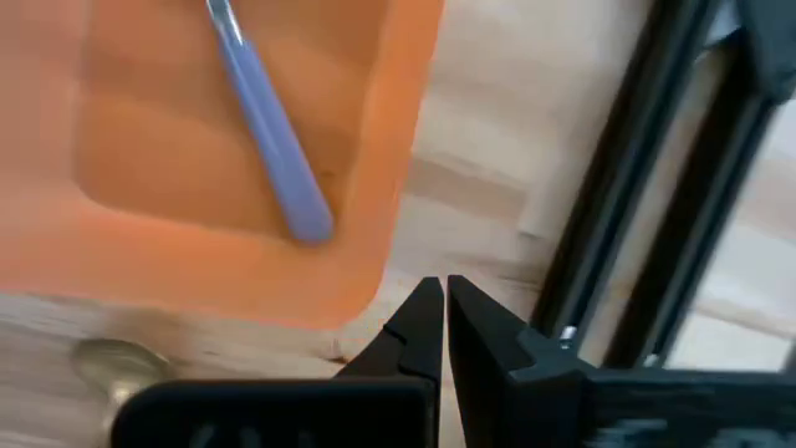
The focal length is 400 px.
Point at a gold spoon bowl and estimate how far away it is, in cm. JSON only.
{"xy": [118, 365], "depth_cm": 16.9}
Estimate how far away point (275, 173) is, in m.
0.17
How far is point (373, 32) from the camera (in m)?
0.17
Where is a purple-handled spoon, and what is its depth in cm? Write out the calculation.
Location: (269, 125)
Edge pixels: (249, 127), (284, 112)
Apparent size = sqrt((284 - 249)^2 + (127 - 112)^2) = 38 px
Actual size: about 1.6 cm
Depth = focal length * actual size / apparent size = 400 * 1.6 / 38 = 16.8 cm
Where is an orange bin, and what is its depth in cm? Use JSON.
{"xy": [187, 148], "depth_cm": 16.1}
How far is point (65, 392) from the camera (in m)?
0.17
